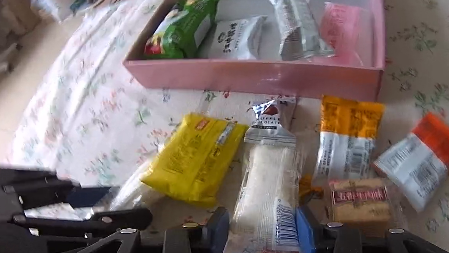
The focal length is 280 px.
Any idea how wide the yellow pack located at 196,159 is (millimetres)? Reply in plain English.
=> From the image, the width of the yellow pack located at 196,159 is estimated at 54 millimetres.
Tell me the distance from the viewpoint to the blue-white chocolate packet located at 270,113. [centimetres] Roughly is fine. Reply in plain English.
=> The distance between the lens and the blue-white chocolate packet located at 270,113 is 22 centimetres.
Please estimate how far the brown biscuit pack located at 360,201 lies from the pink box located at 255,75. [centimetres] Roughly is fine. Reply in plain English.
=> The direct distance between the brown biscuit pack located at 360,201 and the pink box located at 255,75 works out to 13 centimetres.
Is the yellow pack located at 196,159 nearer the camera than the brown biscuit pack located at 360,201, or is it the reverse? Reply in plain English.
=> Between the yellow pack located at 196,159 and the brown biscuit pack located at 360,201, the one closer to the camera is the brown biscuit pack.
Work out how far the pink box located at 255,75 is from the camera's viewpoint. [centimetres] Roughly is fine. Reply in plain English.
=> The depth of the pink box located at 255,75 is 23 centimetres.
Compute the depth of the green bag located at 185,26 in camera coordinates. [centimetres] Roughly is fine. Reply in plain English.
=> Measured from the camera, the green bag located at 185,26 is 27 centimetres away.
